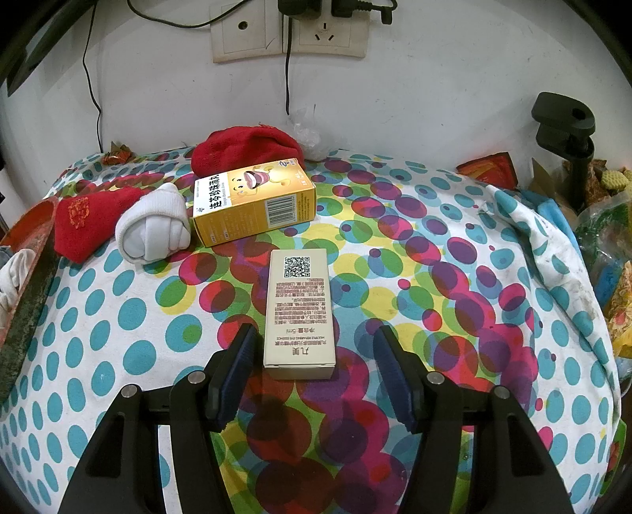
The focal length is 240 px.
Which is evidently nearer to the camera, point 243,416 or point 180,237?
point 243,416

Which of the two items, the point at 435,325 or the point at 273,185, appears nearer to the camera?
the point at 435,325

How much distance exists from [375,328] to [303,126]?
0.686 ft

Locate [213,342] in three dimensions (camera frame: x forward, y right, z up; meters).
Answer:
(0.119, -0.055, -0.040)

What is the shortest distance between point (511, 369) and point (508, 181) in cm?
24.9

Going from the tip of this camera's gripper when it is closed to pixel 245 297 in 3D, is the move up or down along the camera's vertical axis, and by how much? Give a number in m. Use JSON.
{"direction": "up", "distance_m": 0.020}

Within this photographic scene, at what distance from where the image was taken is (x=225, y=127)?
25.5 cm

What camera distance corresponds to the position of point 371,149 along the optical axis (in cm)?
25.3

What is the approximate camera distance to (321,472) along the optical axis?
8.0 centimetres

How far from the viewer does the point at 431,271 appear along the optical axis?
0.496ft

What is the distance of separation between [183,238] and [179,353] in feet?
0.250

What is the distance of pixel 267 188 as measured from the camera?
0.157 metres

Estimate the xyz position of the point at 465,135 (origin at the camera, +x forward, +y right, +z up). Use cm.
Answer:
(21.0, 17.2, 15.2)

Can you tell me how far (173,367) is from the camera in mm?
108

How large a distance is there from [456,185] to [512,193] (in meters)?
0.093

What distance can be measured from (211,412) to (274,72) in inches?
11.35

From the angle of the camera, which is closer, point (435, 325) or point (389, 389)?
point (389, 389)

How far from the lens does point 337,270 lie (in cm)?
15.1

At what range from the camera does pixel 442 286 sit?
0.144 metres

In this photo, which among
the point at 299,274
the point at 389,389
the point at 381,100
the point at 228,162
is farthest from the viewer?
the point at 381,100

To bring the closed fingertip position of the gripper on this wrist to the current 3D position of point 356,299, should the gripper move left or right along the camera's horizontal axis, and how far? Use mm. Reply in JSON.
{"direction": "right", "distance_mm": 22}

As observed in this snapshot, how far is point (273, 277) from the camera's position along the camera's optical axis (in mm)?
112

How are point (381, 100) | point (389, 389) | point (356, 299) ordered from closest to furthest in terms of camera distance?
point (389, 389) < point (356, 299) < point (381, 100)

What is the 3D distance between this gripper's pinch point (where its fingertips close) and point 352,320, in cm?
2.1

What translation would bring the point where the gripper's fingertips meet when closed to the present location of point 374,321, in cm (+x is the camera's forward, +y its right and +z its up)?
(0.0, 3.1, 0.7)

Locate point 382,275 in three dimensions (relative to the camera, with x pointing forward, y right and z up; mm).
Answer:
(149, 42, -4)

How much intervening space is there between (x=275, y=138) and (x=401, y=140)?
14.9cm
